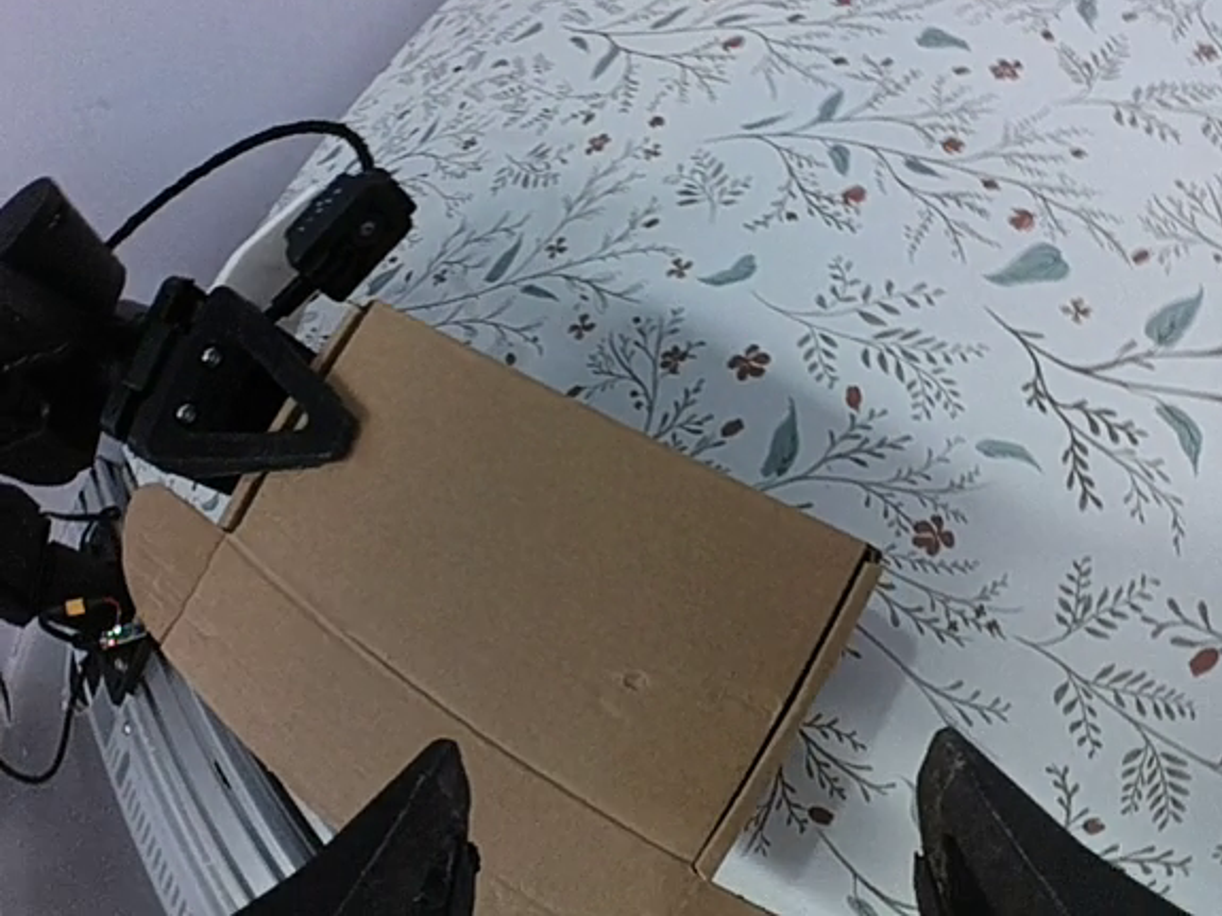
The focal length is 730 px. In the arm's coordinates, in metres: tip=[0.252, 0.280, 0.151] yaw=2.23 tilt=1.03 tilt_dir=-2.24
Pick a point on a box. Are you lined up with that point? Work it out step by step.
Box: at (517, 581)
Where the gripper would land if lowered straight down: (856, 780)
Gap right in the image ~ -0.067 m
Gap up in the image ~ 0.052 m
Image right, in the arm's axes = (cos(yaw), sin(yaw)) = (cos(2.23), sin(2.23)) = (-0.612, 0.790)
Image up, in the arm's axes = (-sin(yaw), cos(yaw)) = (-0.790, -0.612)
Move = gap right * image right + gap up * image up = -0.067 * (-0.612, 0.790) + 0.052 * (-0.790, -0.612) = (0.000, -0.085) m
Target = tip + move = (0.252, 0.280) + (0.000, -0.085) = (0.252, 0.195) m
Distance to move = sqrt(0.000**2 + (-0.085)**2) = 0.085 m
Lined up (within 0.02 m)? 0.085 >= 0.02, so no
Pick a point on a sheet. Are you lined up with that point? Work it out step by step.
Sheet: at (938, 209)
Where the gripper would land if lowered straight down: (856, 780)
Gap right in the image ~ 0.066 m
Gap up in the image ~ 0.217 m
Image right, in the arm's axes = (cos(yaw), sin(yaw)) = (cos(2.23), sin(2.23)) = (-0.612, 0.790)
Image up, in the arm's axes = (-sin(yaw), cos(yaw)) = (-0.790, -0.612)
Move = gap right * image right + gap up * image up = 0.066 * (-0.612, 0.790) + 0.217 * (-0.790, -0.612) = (-0.212, -0.081) m
Target = tip + move = (0.252, 0.280) + (-0.212, -0.081) = (0.040, 0.199) m
Distance to move = sqrt((-0.212)**2 + (-0.081)**2) = 0.227 m
Lined up (within 0.02 m)? 0.227 >= 0.02, so no
